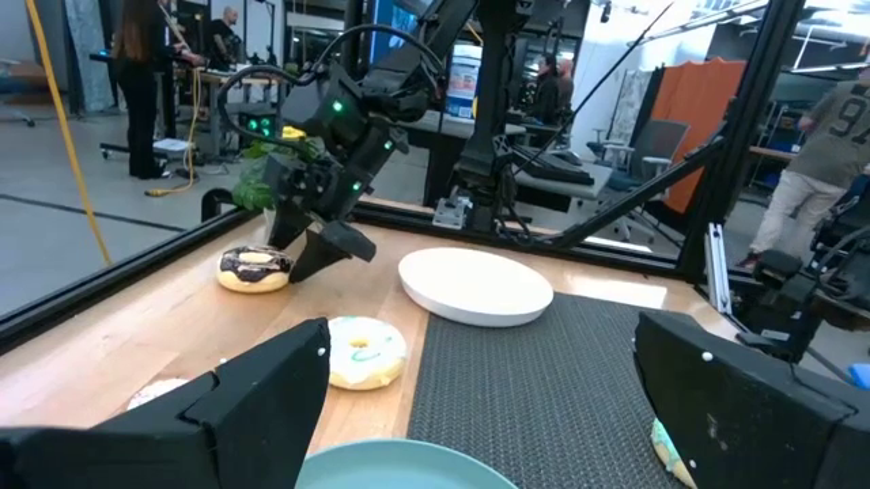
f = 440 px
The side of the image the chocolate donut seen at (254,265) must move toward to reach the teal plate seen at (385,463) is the right.
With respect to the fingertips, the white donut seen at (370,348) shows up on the left side of the frame.
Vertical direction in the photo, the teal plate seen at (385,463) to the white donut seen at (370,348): up.
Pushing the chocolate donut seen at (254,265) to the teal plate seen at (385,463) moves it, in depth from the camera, closer
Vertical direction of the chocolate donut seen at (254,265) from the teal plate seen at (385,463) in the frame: up
